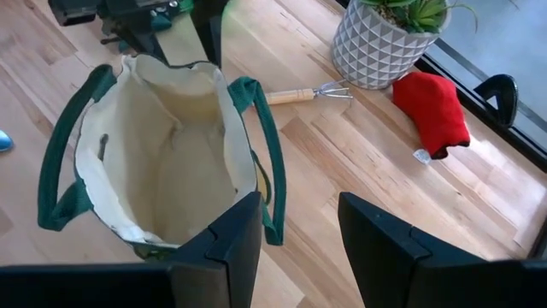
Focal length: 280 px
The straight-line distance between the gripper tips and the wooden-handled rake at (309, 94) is 330 mm.
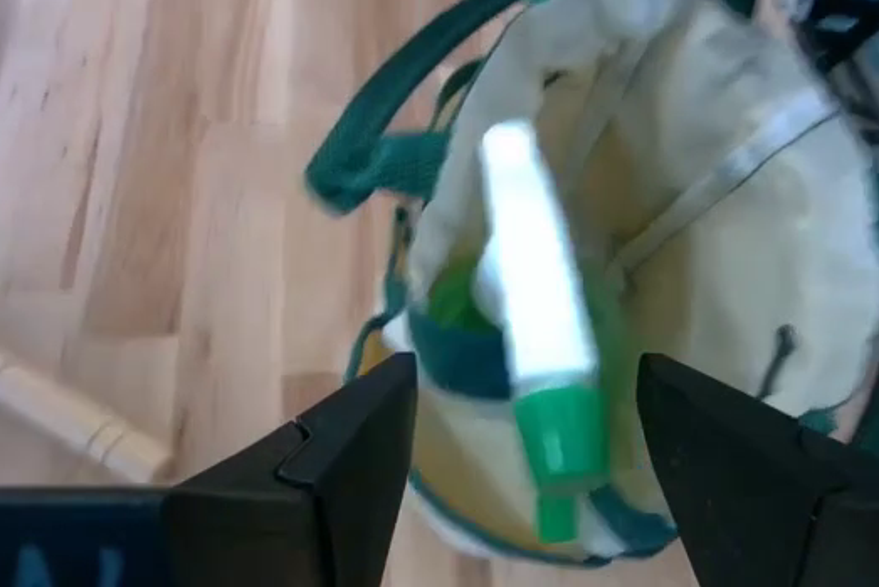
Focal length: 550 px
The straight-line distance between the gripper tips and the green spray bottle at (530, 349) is 14 mm.
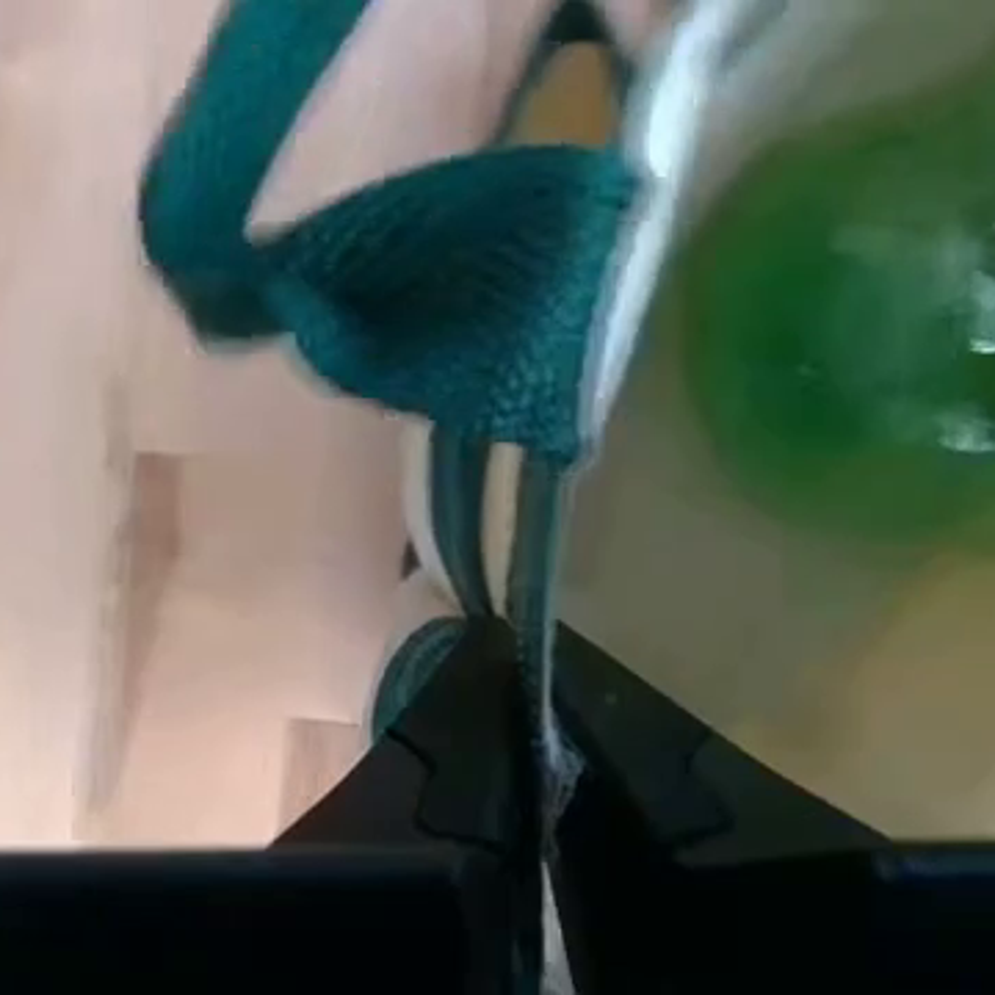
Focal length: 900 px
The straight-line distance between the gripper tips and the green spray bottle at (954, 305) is 176 mm.
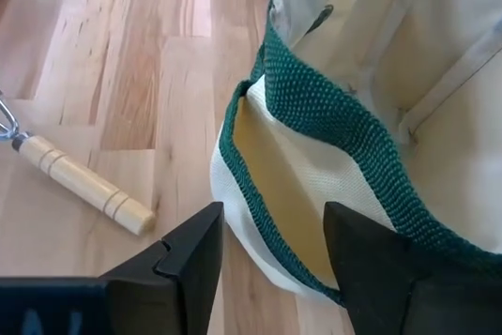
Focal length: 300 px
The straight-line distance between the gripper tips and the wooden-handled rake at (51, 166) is 157 mm.
